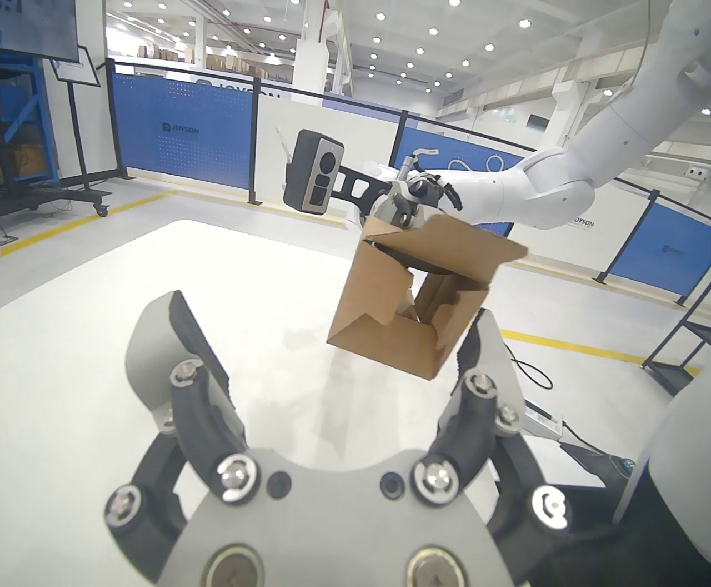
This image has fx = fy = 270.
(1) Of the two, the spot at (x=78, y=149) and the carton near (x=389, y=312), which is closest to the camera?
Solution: the carton near (x=389, y=312)
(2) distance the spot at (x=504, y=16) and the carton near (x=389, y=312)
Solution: 5.82 metres
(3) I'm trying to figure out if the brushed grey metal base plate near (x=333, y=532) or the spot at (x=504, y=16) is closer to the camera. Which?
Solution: the brushed grey metal base plate near (x=333, y=532)
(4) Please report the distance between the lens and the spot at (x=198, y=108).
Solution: 2.54 metres
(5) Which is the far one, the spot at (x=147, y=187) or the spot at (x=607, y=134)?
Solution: the spot at (x=147, y=187)
